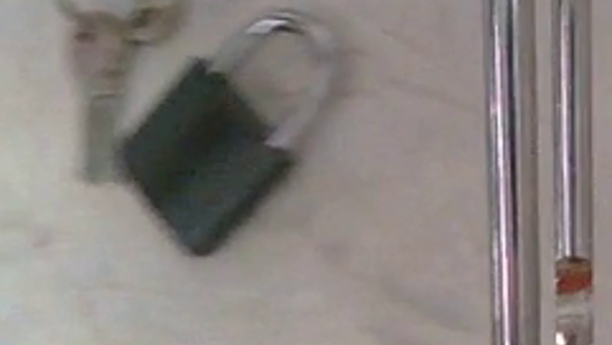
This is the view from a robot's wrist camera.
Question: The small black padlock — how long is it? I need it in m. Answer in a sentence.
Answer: The estimated length of the small black padlock is 0.052 m.

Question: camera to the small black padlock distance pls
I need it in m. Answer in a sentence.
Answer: The scene depth at the small black padlock is 0.203 m.

